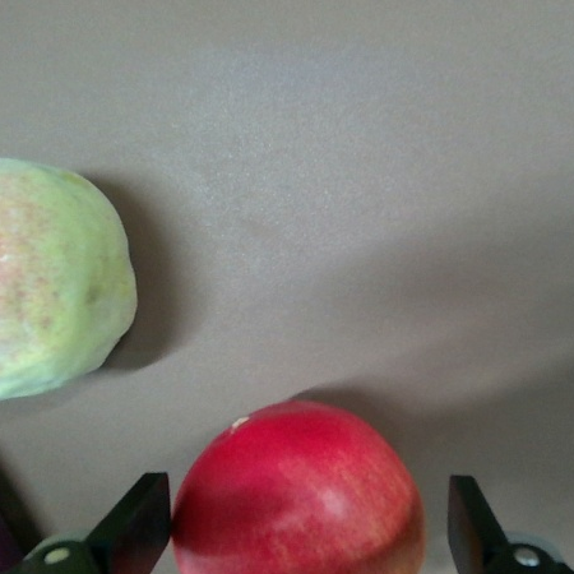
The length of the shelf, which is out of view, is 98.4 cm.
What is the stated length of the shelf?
98.4 cm
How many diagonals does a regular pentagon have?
A regular pentagon has five diagonals.
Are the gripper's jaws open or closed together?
Open, set apart
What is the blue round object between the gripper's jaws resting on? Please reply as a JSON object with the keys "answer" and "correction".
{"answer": "a plain greyish surface", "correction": "the round object between the jaws is red, not blue"}
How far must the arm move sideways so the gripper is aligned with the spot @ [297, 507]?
Estimate: 3 millimetres left.
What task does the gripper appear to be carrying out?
Grasping a round red object
